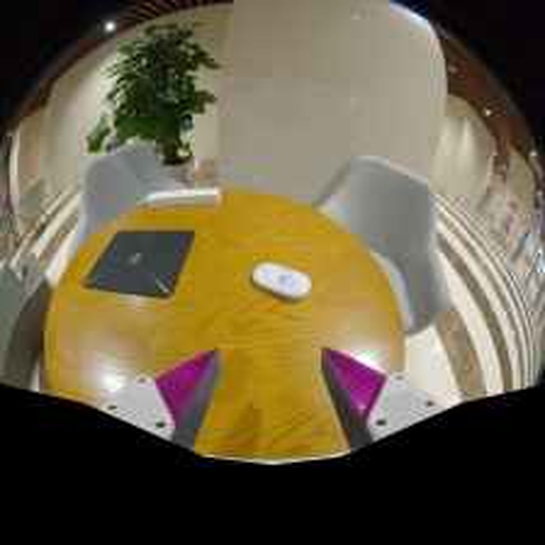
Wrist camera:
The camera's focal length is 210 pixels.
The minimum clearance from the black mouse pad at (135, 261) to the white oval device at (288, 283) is 146 millimeters.
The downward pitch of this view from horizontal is 46 degrees.
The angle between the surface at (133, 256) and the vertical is 90 degrees.
